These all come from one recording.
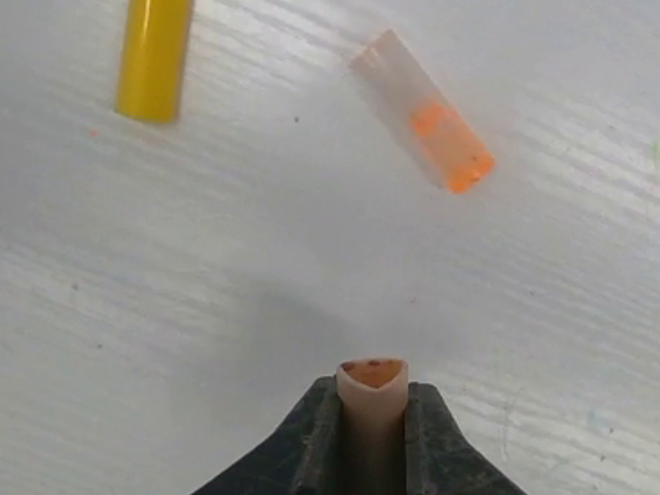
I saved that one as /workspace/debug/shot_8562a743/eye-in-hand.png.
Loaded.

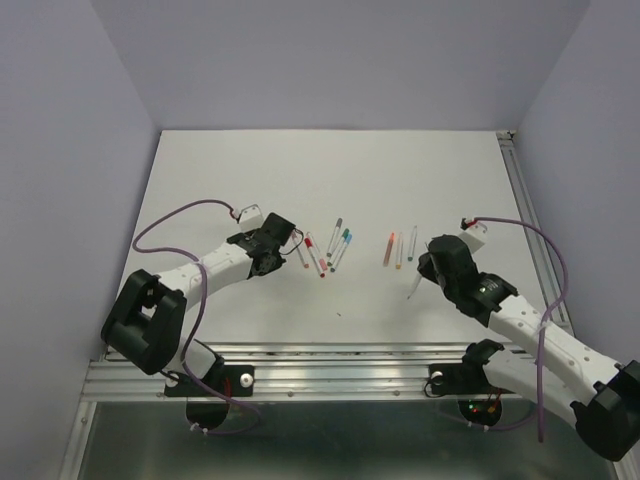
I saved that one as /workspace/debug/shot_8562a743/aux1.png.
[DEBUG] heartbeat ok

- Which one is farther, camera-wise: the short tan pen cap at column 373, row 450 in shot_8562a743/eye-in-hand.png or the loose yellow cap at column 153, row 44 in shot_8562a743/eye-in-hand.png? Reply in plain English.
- The loose yellow cap is farther.
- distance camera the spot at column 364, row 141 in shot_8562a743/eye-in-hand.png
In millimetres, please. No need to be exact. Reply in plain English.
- Roughly 171 mm from the viewpoint.
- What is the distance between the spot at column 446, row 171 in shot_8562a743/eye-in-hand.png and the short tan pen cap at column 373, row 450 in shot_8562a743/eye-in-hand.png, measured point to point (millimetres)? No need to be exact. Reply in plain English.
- 70 mm
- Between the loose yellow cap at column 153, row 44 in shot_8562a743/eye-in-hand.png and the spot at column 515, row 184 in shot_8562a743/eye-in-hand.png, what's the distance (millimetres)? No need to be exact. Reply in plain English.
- Around 88 mm, point to point.
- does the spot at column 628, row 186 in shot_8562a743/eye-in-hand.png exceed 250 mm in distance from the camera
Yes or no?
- no
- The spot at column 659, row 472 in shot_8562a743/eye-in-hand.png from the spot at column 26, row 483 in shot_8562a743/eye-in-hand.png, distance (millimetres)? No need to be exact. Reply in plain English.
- Looks like 172 mm.
